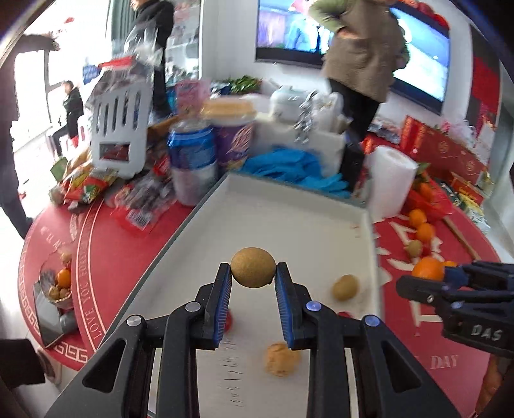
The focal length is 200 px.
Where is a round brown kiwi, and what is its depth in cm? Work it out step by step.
Location: (253, 268)
Edges: (230, 267), (275, 267)
Apparent size = 275 - 230 = 45 px
True size ≈ 2.6 cm
Depth = focal length × true size / apparent size = 200 × 2.6 / 45 = 11.6 cm
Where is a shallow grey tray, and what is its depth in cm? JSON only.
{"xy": [372, 244], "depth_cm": 19.2}
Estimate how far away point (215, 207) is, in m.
0.259
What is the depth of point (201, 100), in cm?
24.8
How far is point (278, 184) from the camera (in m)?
0.266
